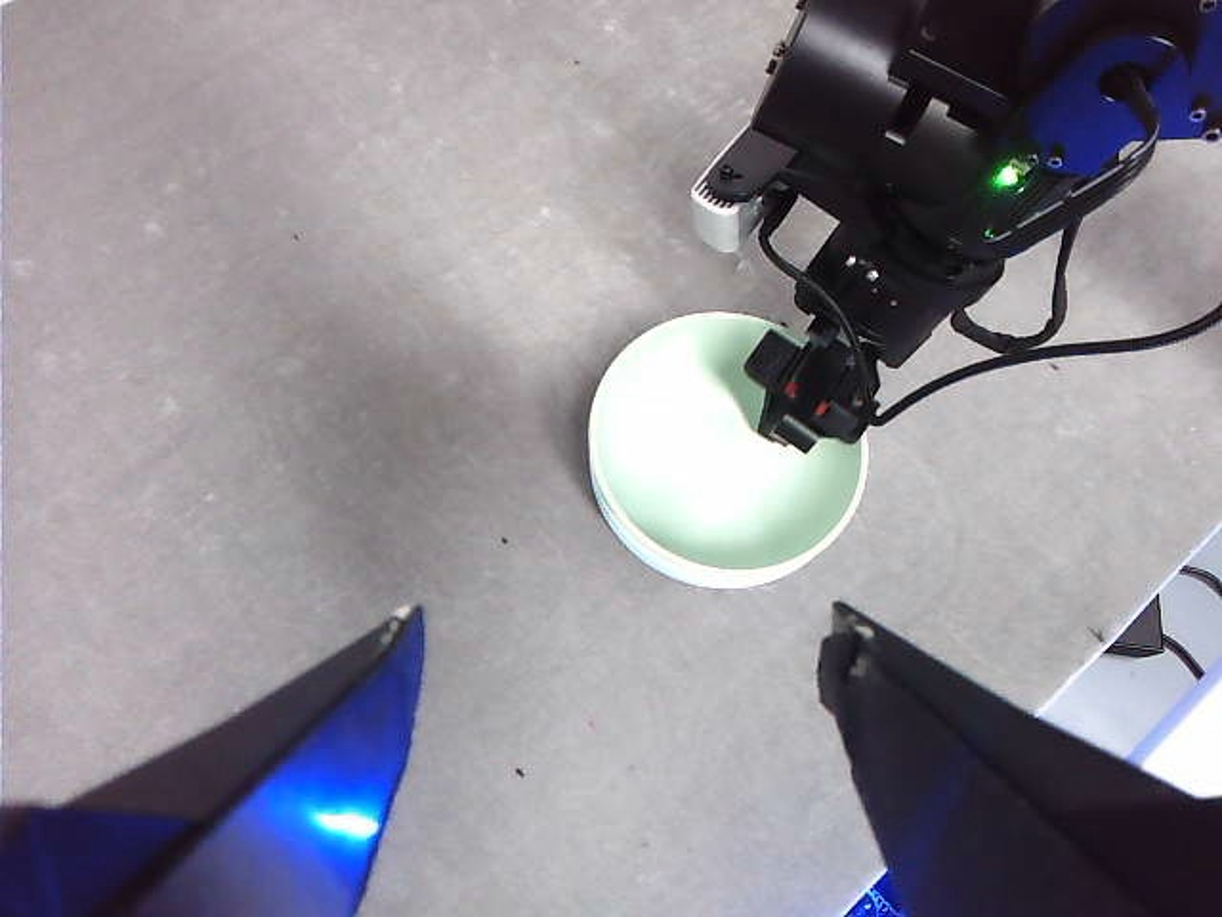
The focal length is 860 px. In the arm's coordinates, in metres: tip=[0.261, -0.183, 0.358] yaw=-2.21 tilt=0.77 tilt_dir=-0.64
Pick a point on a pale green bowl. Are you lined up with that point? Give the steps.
Pale green bowl: at (722, 507)
Going straight down, the gripper lands at: (630, 789)
Error right in the image ≈ 0.050 m
Error up in the image ≈ 0.136 m
Image right, in the arm's axes = (cos(yaw), sin(yaw)) = (cos(-2.21), sin(-2.21)) = (-0.597, -0.803)
Image up, in the arm's axes = (-sin(yaw), cos(yaw)) = (0.803, -0.597)
Move = error right · image right + error up · image up = 0.050 · (-0.597, -0.803) + 0.136 · (0.803, -0.597) = (0.079, -0.121) m
New position = tip + move = (0.261, -0.183) + (0.079, -0.121) = (0.340, -0.304) m
Distance to move = √(0.079² + (-0.121)²) = 0.145 m
Lined up (within 0.02 m)? 0.145 ≥ 0.02, so no
